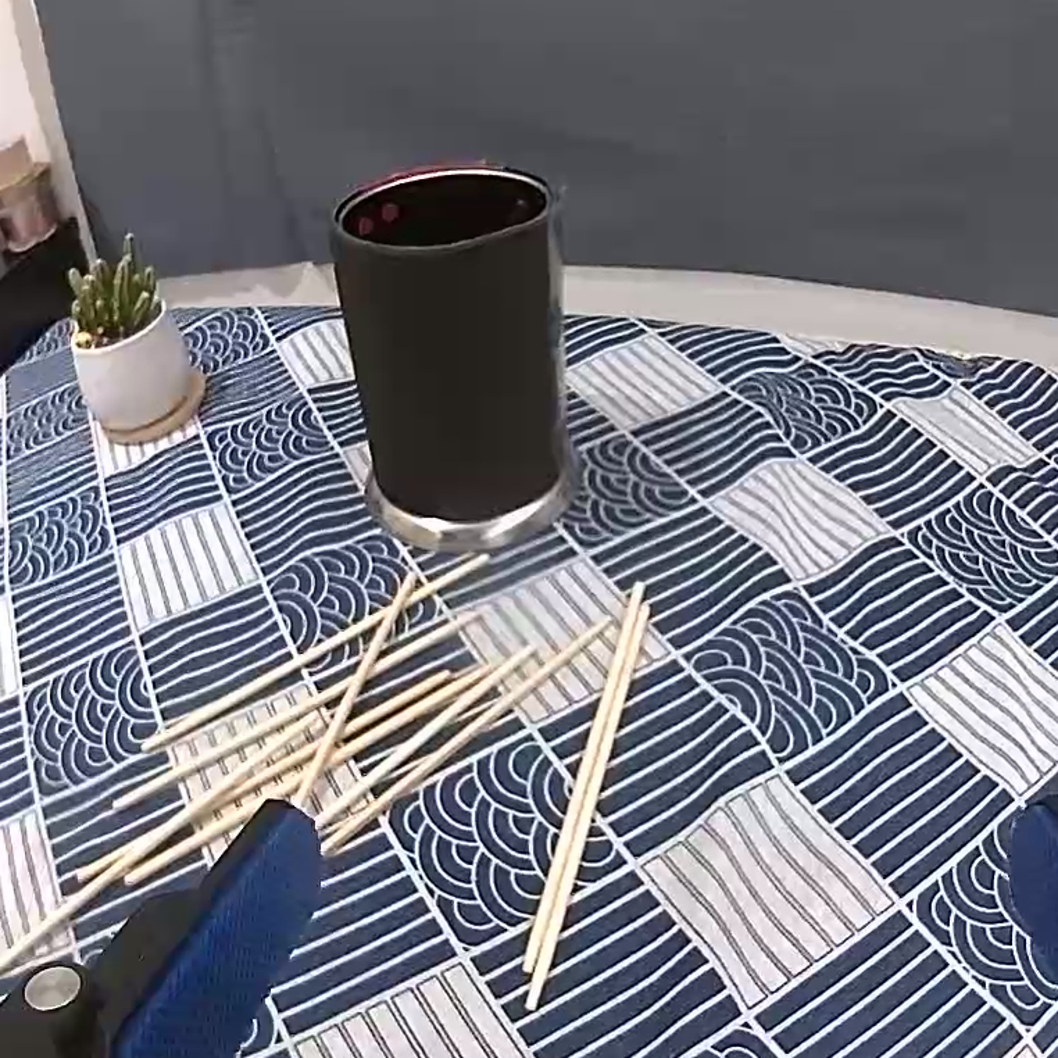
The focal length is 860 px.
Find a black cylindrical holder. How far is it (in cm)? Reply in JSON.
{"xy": [450, 274], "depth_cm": 33.1}
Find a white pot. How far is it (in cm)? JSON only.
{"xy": [135, 381], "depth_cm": 45.8}
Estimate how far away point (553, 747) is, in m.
0.350
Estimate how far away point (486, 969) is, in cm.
28.1
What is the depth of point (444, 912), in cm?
29.5
